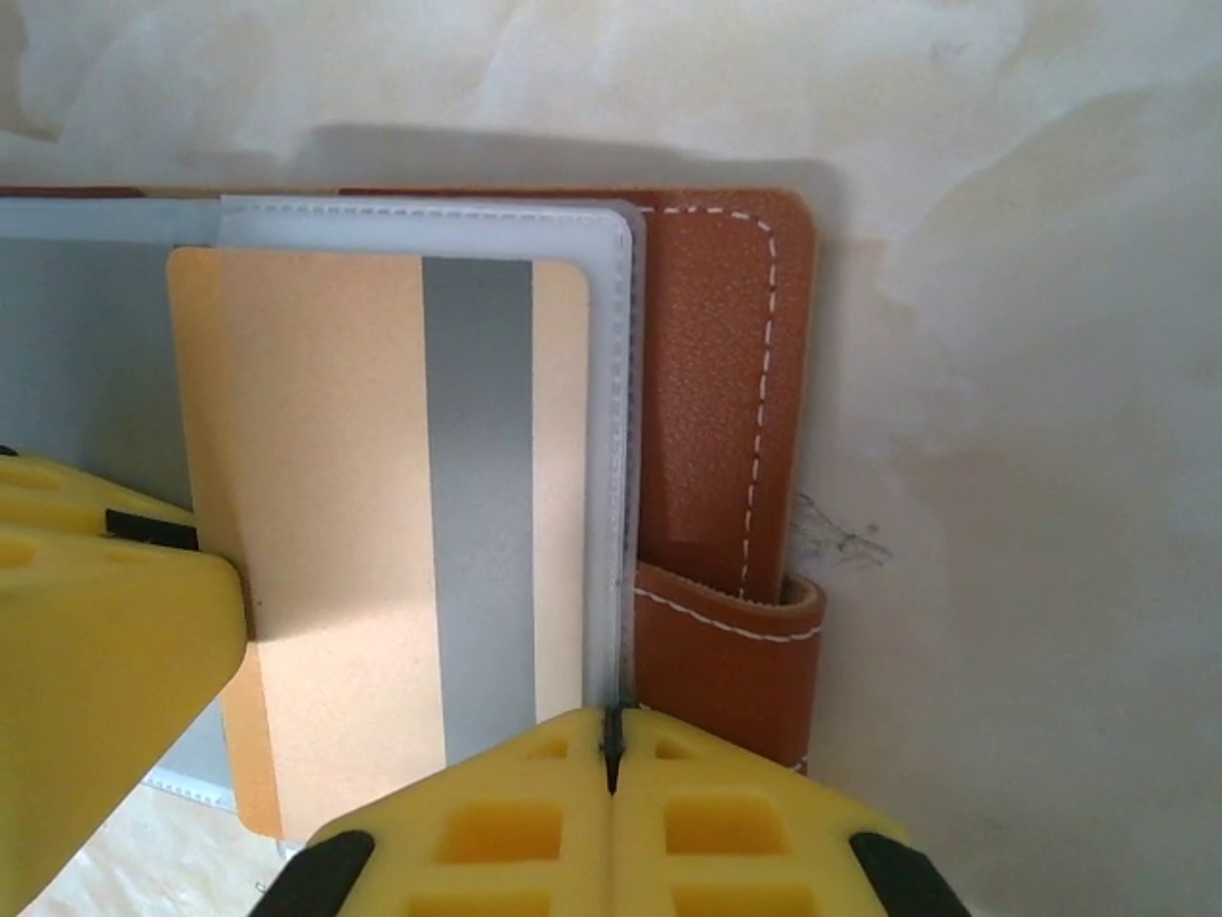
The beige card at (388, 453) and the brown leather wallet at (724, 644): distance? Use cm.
About 4.4 cm apart.

